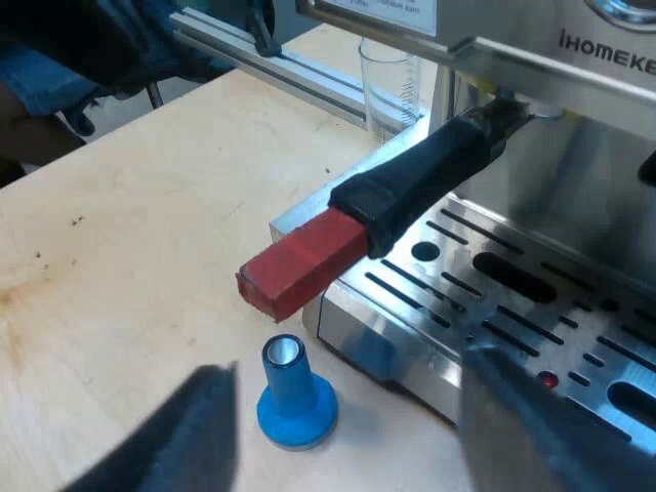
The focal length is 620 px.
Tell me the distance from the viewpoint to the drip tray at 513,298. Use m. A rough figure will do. Roughly 0.38 metres.
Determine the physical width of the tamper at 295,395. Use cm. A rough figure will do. Around 5 centimetres across.
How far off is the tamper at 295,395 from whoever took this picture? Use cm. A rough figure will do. About 36 centimetres.
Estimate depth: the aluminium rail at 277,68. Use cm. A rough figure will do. I'd estimate 68 centimetres.
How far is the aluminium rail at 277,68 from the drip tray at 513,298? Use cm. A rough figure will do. roughly 41 centimetres
